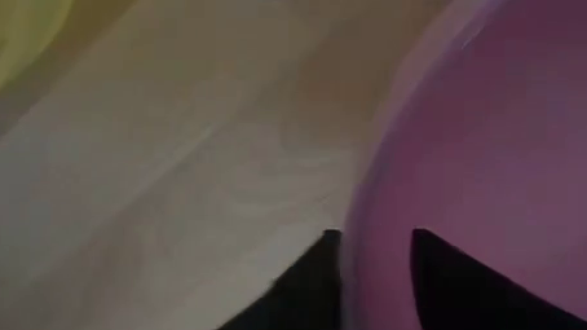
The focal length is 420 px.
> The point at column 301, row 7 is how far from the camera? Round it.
13 cm
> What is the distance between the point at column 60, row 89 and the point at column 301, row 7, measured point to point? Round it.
8 cm
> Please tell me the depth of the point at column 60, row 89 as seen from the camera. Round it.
14 cm
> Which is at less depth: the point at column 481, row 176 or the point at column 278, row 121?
The point at column 481, row 176
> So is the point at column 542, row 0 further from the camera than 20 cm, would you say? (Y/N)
N
